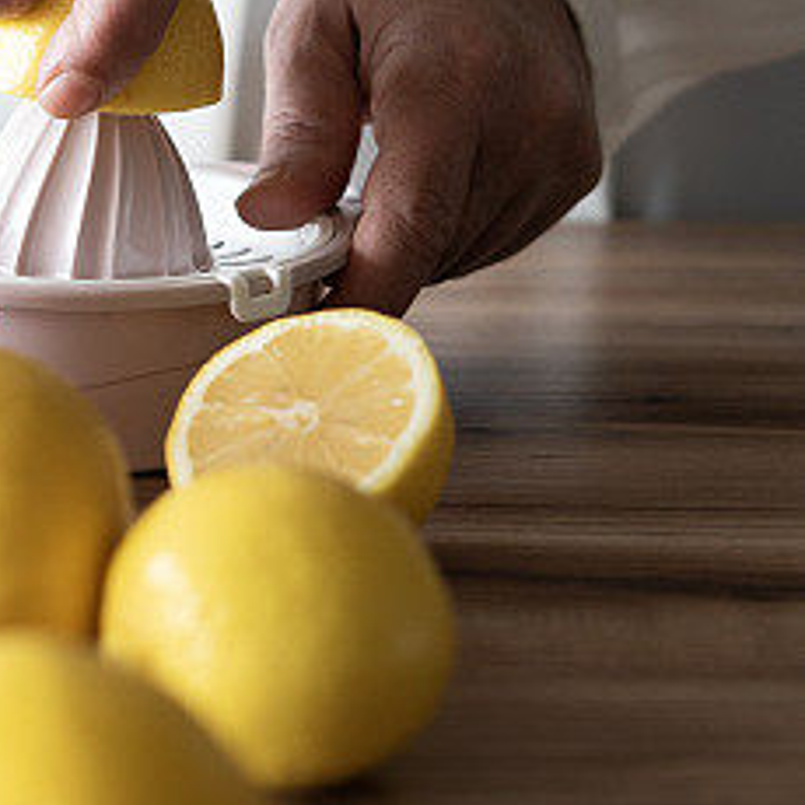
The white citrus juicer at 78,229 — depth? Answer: Depth: 1044 mm.
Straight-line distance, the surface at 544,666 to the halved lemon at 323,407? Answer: 80 mm or so.
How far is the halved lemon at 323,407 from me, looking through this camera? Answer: I'd estimate 948 mm.
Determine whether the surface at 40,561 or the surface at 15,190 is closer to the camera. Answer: The surface at 40,561.
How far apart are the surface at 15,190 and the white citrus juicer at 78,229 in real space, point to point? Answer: The distance is about 21 mm.
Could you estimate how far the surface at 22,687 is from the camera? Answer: Somewhere near 713 mm.
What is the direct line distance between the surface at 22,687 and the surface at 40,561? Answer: About 121 mm, straight-line.
